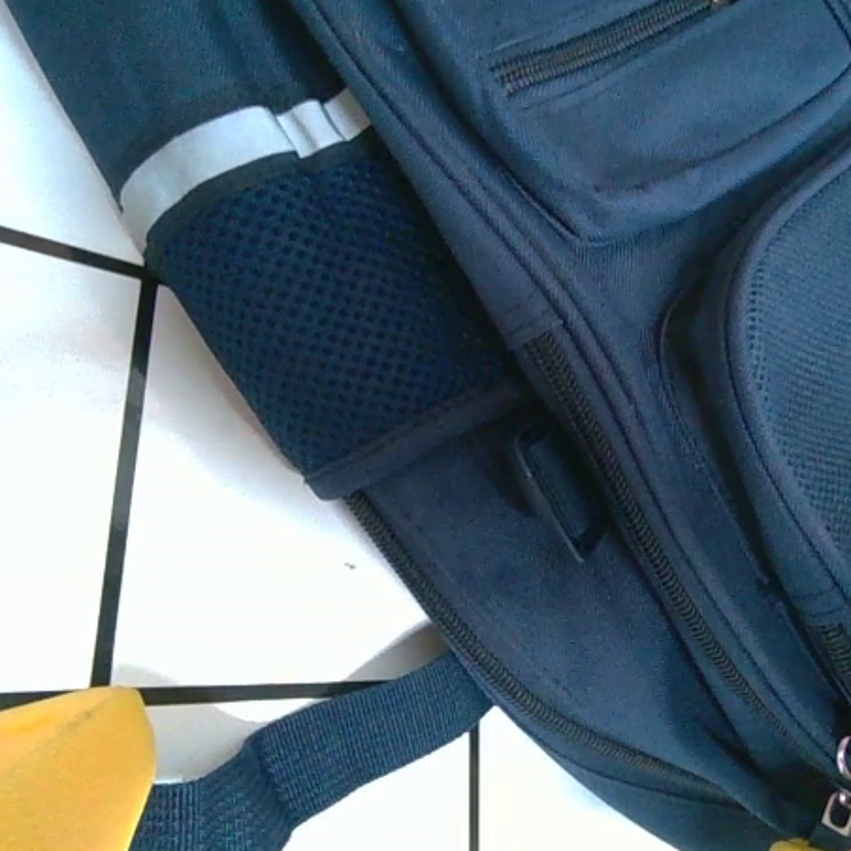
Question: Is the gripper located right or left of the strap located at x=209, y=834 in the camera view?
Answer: right

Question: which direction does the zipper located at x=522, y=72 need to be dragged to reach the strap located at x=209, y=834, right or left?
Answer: left

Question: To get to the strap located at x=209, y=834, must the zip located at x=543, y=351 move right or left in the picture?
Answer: left

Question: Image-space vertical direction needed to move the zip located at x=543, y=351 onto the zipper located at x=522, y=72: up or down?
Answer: up

